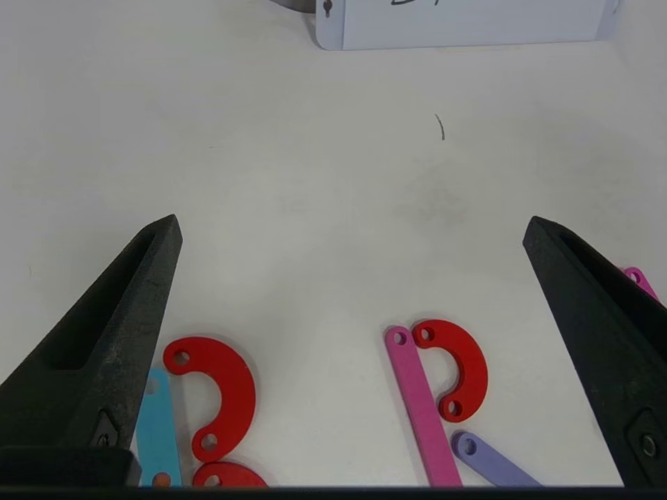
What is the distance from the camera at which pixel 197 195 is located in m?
0.309

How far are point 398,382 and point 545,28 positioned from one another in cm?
39.1

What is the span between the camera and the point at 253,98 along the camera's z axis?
35.2 centimetres

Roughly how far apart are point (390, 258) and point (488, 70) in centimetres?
23.3

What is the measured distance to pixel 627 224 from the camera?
0.403 metres

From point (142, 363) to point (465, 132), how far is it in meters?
0.363

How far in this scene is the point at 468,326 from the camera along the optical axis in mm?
327

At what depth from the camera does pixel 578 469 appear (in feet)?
1.016

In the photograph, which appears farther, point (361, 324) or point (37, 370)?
point (361, 324)

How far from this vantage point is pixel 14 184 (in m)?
0.280

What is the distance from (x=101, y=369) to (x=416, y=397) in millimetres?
248

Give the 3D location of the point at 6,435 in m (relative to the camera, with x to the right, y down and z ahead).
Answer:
(-0.046, 0.026, 0.061)

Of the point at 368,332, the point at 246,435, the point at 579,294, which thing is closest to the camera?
the point at 579,294

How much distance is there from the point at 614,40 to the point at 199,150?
1.569 feet

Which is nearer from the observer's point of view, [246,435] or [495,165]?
[246,435]

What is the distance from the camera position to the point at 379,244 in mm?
332

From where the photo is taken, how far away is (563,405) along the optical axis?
0.324 metres

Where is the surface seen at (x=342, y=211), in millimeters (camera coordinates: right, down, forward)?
(7, -29, 334)

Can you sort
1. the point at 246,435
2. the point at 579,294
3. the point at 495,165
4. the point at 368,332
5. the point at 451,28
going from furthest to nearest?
1. the point at 451,28
2. the point at 495,165
3. the point at 368,332
4. the point at 246,435
5. the point at 579,294

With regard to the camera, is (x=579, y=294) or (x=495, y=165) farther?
(x=495, y=165)

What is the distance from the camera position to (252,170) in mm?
328

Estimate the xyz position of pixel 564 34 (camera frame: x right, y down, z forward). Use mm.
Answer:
(241, -225, 470)

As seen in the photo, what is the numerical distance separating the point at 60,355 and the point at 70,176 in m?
0.262
